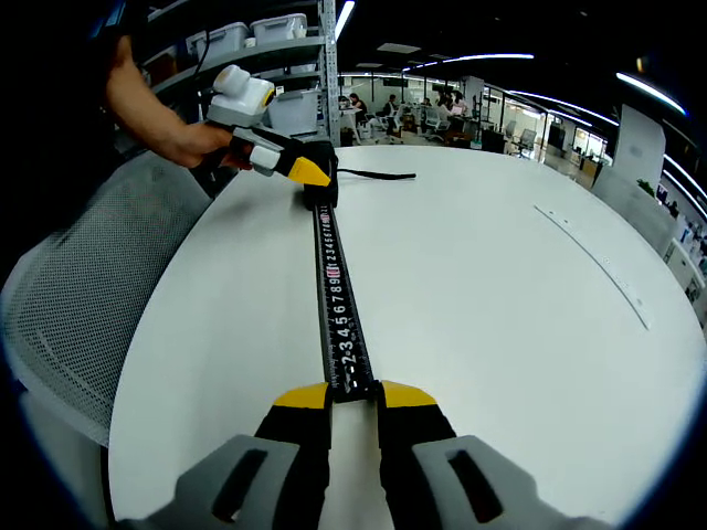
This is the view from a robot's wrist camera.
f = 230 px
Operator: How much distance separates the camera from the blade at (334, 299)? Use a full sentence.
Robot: The blade at (334, 299) is at a depth of 6.6 inches.
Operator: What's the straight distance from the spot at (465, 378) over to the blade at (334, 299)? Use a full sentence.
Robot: The Euclidean distance from the spot at (465, 378) to the blade at (334, 299) measures 4.2 inches.
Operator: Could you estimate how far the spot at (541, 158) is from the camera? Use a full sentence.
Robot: The z-distance from the camera to the spot at (541, 158) is 142.6 inches.
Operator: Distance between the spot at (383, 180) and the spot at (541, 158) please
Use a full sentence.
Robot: The straight-line distance between the spot at (383, 180) and the spot at (541, 158) is 230.5 inches.
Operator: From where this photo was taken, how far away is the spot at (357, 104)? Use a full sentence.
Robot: From where the picture was taken, the spot at (357, 104) is about 146.0 inches away.
